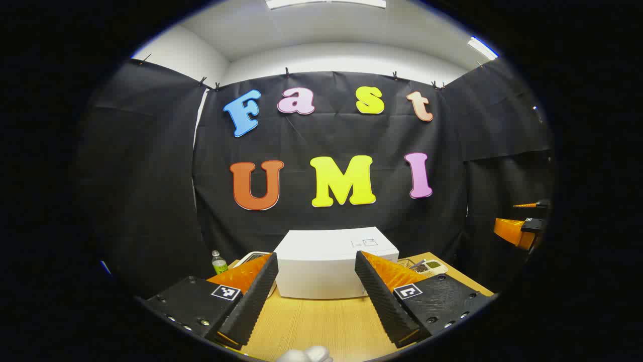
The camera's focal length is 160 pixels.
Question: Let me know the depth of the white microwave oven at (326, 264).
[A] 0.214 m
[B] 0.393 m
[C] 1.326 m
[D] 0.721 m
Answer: B

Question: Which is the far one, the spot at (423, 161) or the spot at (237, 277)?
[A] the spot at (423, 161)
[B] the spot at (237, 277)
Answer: A

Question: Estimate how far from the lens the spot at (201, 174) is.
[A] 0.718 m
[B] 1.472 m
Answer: A

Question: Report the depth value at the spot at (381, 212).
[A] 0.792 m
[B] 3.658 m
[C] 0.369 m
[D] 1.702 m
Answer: A

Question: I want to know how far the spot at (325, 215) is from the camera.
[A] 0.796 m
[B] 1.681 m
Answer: A

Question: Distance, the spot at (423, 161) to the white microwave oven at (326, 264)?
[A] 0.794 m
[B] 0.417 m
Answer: A

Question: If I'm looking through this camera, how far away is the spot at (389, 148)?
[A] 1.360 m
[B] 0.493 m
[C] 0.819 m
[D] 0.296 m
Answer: C

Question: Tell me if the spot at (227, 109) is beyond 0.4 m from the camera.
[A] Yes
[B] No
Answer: A

